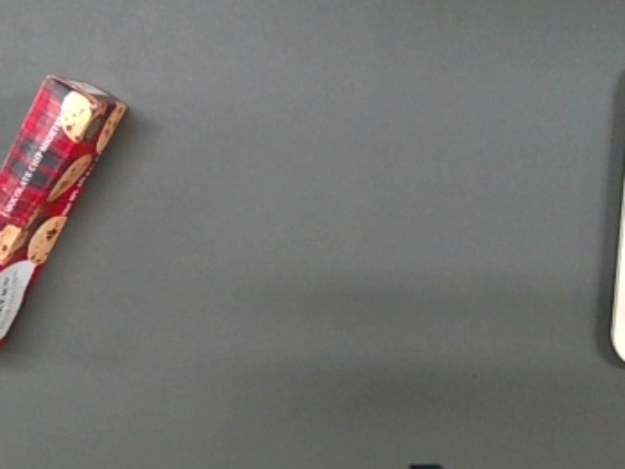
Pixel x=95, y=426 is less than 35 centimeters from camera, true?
no
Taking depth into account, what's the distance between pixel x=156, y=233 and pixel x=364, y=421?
Looks like 24 centimeters.
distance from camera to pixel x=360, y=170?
Close to 55 centimeters.
